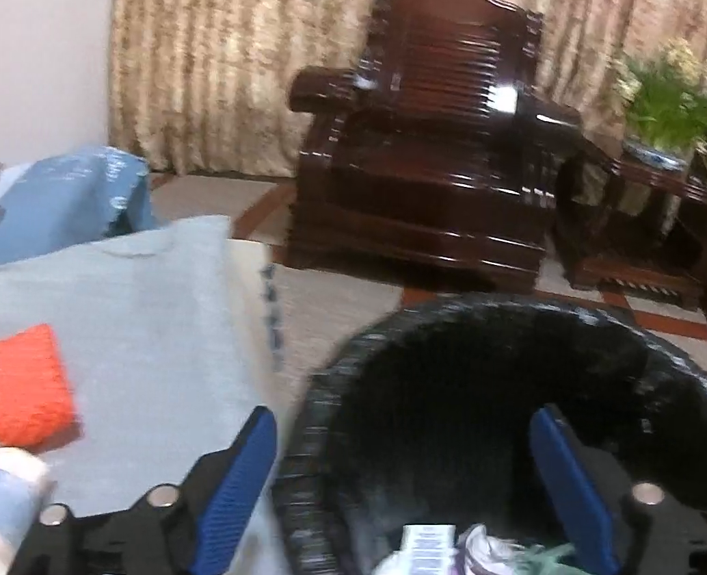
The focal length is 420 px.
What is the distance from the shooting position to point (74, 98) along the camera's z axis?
1.71 m

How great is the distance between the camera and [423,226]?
1174 mm

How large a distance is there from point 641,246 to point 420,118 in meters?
1.05

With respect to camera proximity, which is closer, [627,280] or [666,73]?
[666,73]

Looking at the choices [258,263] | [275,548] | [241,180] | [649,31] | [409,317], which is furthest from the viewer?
[241,180]

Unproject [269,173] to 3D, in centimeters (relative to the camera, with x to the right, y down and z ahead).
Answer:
(-44.1, -58.5, 208.5)

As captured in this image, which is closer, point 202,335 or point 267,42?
point 202,335

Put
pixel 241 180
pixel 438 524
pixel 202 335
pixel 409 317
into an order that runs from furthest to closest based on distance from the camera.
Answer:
pixel 241 180, pixel 438 524, pixel 409 317, pixel 202 335

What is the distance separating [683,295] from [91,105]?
9.910ft

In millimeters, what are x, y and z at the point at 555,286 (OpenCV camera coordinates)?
(697, -6, 1333)

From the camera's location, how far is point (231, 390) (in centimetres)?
24.4

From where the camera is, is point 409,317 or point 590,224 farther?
point 590,224

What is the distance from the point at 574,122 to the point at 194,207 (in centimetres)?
151.6

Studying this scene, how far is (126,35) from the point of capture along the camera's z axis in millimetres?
1775

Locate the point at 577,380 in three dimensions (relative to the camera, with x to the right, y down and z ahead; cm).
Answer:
(19.2, 8.1, 31.9)

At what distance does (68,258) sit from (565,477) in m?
0.46

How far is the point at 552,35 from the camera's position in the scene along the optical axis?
1.42 meters

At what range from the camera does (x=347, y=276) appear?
1.32 metres

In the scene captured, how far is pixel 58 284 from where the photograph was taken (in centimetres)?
34.2

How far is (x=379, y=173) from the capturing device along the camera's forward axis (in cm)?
113.5

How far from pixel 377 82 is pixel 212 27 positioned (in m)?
0.97

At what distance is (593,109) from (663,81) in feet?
1.71

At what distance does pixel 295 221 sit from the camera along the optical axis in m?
1.27
